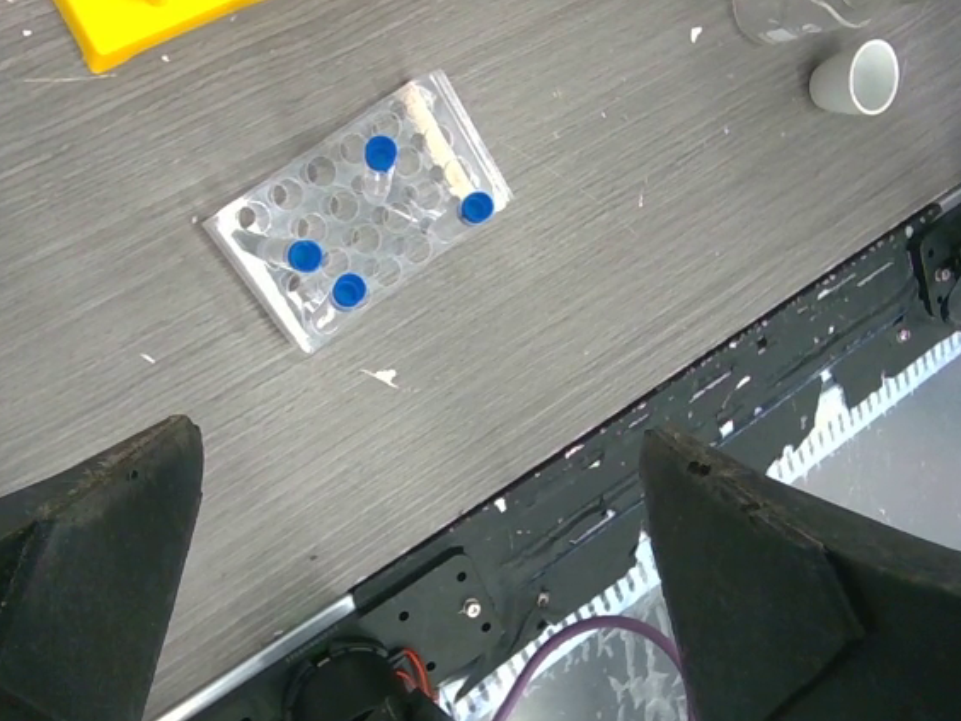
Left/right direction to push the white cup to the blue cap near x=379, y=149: left.
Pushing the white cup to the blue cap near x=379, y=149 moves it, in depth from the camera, closer
